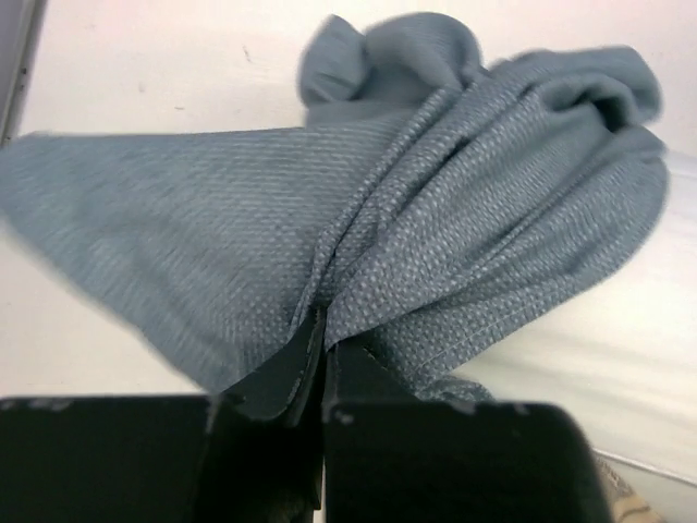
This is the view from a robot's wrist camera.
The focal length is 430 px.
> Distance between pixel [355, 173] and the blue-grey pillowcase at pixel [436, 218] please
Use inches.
About 1.7 inches.
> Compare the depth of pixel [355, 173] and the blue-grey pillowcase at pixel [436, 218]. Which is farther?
Pixel [355, 173].
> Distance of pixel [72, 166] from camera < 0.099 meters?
No.
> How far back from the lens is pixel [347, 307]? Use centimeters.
About 12.8 centimeters.
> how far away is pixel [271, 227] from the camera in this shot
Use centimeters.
About 16.7 centimeters.
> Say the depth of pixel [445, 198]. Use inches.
About 5.7 inches.
